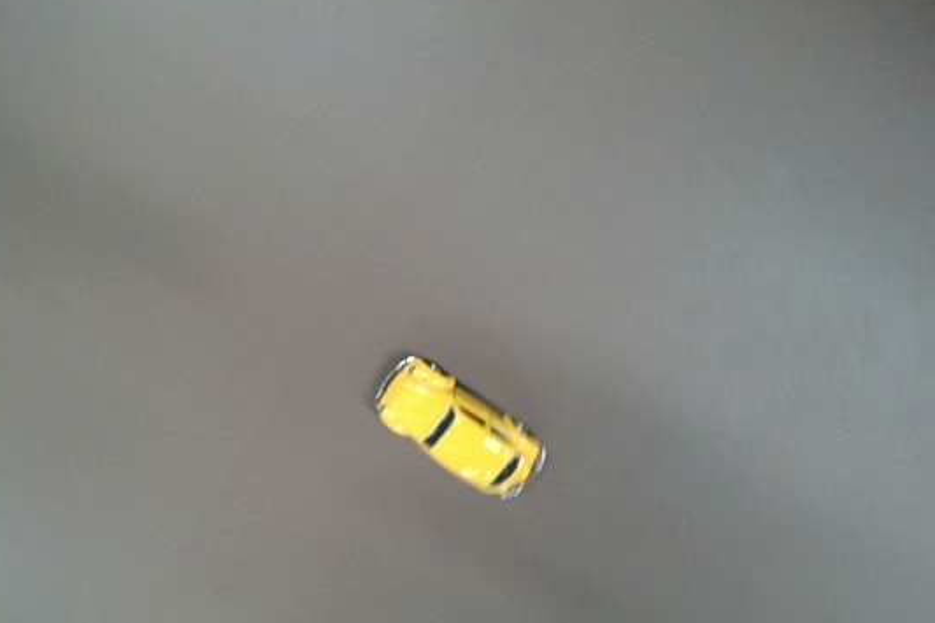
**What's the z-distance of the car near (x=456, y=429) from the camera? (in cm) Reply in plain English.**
I'd estimate 40.5 cm.

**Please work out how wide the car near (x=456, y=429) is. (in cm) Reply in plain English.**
My estimate is 5.0 cm.

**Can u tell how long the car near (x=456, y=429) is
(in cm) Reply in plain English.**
About 11.0 cm, I think.

